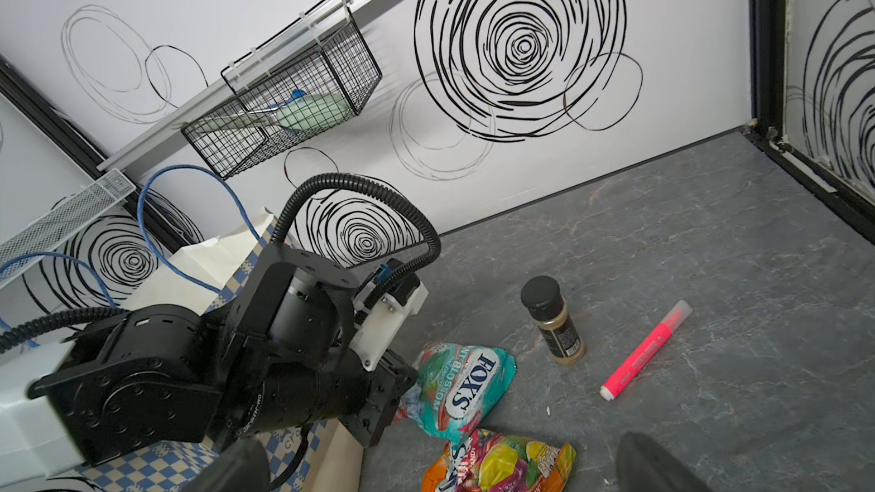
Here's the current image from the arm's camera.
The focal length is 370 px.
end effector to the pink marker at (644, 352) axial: 23.2cm
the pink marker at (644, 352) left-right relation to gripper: right
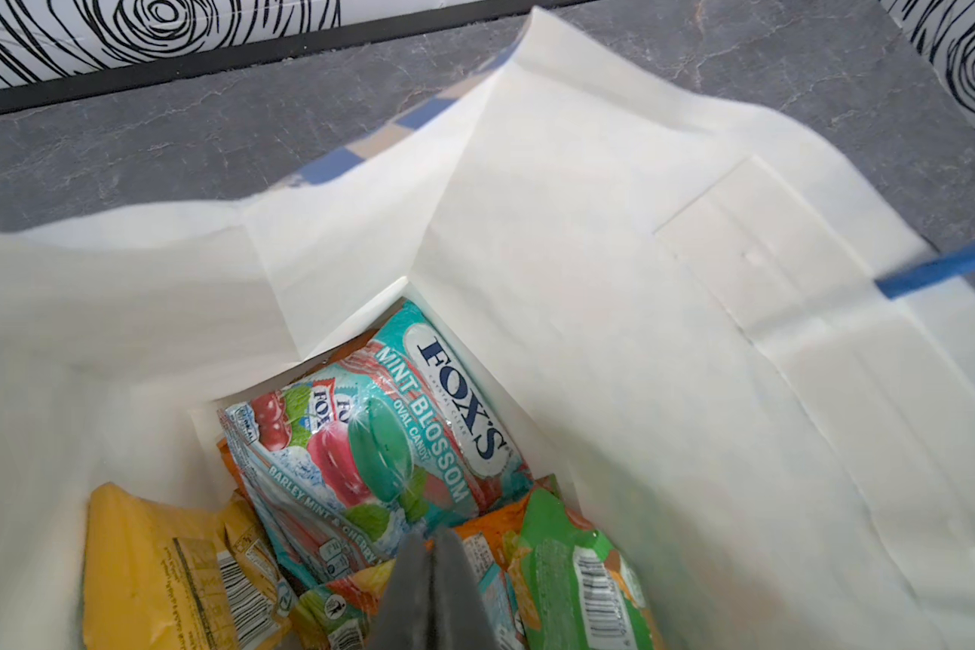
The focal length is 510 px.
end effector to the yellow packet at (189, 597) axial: 5.2cm
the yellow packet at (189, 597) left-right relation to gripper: left
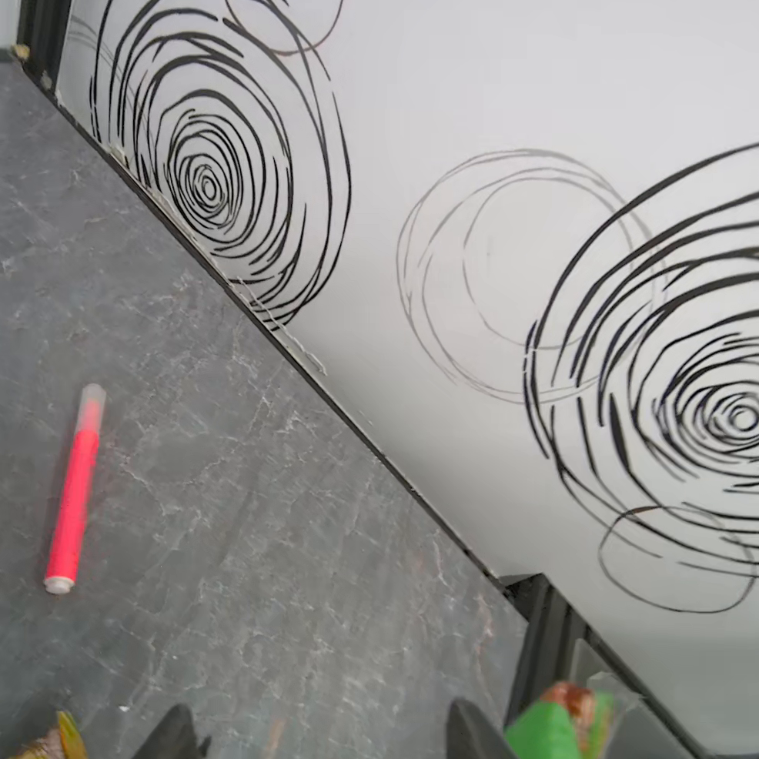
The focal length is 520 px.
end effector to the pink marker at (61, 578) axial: 16.7cm
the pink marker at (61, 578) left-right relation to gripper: left
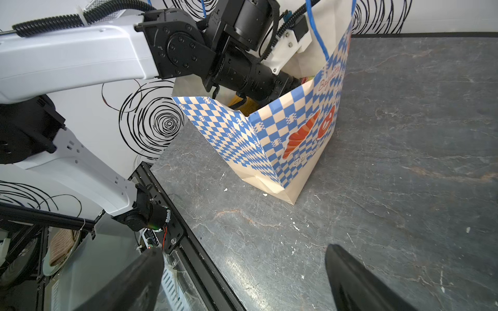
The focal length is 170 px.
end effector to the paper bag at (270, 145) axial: 12.9cm
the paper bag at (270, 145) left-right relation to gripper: right
